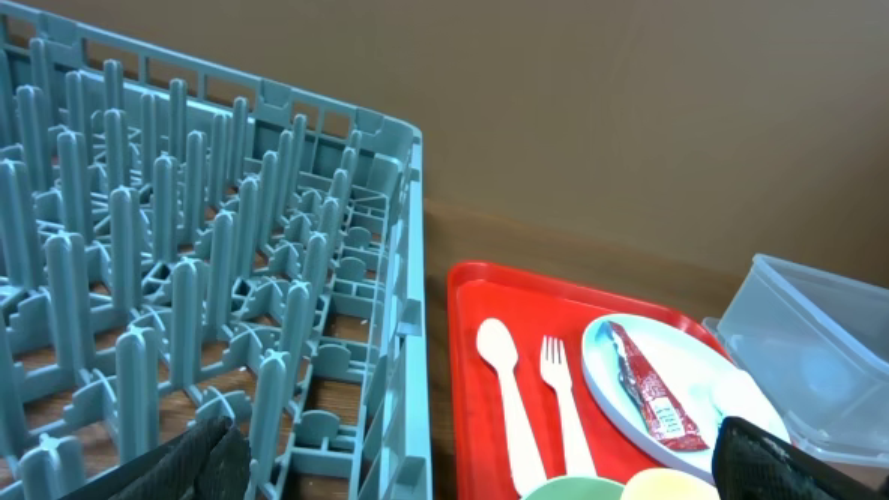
Q1. If a tool sits on the right side of the white fork at 578,463 in the camera's view and pushes it sideways, will the white fork at 578,463 move away from the gripper?
A1. No.

Q2. With y measured upward from the image's bottom edge, which of the white spoon at 496,344 or the white fork at 578,463 comes first when sorting by y descending?
A2. The white spoon.

